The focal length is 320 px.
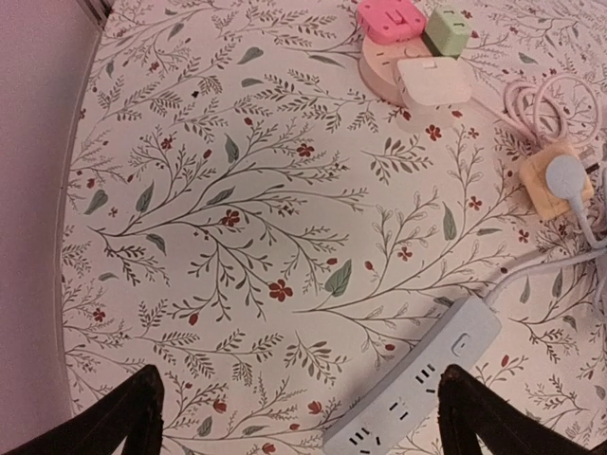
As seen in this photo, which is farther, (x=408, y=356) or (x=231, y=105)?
(x=231, y=105)

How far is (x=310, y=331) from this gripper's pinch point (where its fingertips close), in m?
0.17

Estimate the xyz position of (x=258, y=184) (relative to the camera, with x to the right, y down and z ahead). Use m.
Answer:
(-0.037, -0.035, 0.285)

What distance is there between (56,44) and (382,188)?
1.525 feet

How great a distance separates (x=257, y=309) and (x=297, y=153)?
14.2 centimetres

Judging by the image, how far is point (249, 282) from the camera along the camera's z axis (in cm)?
26.6

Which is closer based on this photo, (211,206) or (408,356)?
(408,356)

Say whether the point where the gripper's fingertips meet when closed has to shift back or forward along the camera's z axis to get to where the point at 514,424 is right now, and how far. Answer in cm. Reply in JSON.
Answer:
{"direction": "back", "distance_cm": 3.7}

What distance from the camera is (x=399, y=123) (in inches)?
11.56

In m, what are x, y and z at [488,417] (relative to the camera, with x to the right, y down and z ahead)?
(0.048, 0.050, 0.063)

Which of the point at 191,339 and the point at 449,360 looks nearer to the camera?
the point at 449,360

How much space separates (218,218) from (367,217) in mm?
130

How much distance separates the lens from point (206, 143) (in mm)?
297

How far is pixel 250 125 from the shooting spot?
0.30 m

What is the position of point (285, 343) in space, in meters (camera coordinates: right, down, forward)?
(-0.012, 0.099, 0.253)

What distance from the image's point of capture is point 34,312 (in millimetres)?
262

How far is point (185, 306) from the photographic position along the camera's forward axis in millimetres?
263

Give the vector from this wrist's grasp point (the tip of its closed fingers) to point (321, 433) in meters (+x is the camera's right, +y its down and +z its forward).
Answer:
(0.017, 0.125, 0.141)

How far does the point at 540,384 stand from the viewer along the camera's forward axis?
23.0cm

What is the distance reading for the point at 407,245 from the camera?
0.877 feet

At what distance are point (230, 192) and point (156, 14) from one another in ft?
0.97

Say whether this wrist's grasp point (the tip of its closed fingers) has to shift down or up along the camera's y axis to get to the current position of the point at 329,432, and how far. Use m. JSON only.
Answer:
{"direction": "down", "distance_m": 0.115}

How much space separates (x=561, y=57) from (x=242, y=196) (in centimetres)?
47.6

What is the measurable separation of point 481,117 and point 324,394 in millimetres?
311

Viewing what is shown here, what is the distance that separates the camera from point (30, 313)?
25.8 centimetres
